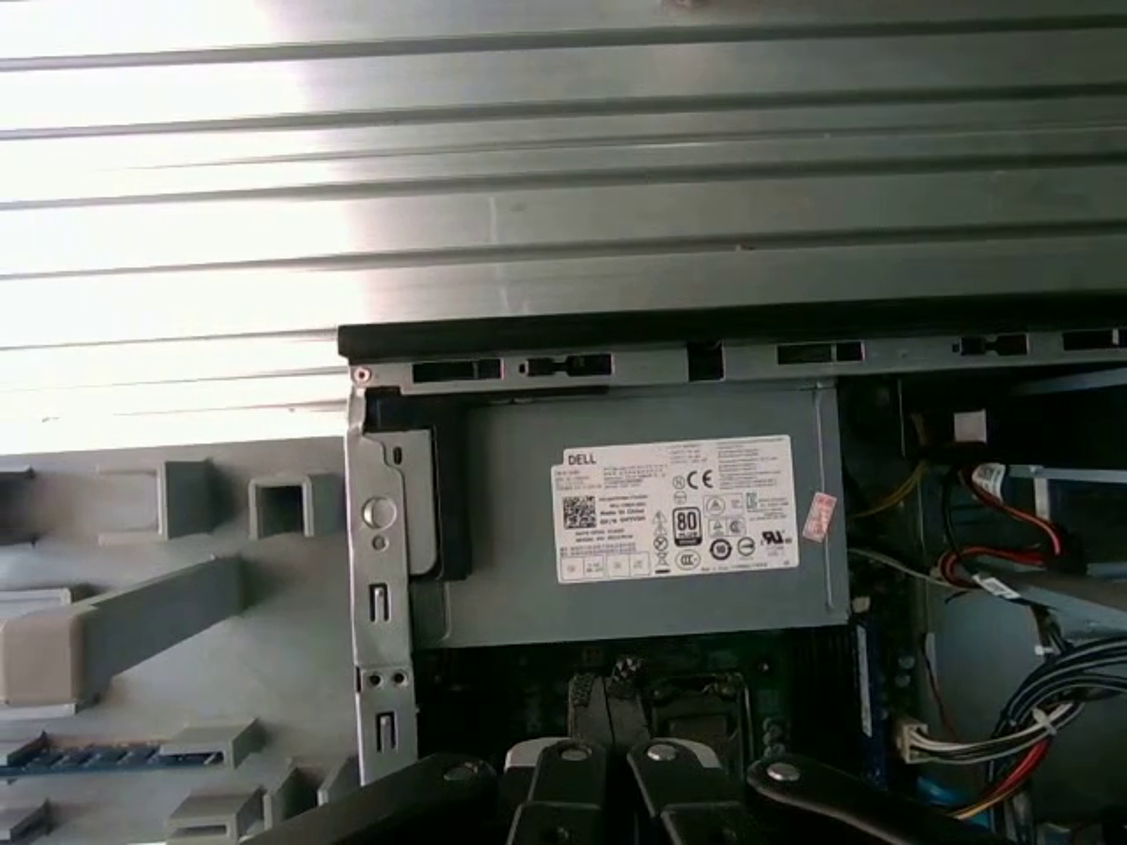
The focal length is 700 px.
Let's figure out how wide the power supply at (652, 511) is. 7.8 cm
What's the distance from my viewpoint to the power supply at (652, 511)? 22.2 cm
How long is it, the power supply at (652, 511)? 11.7 cm
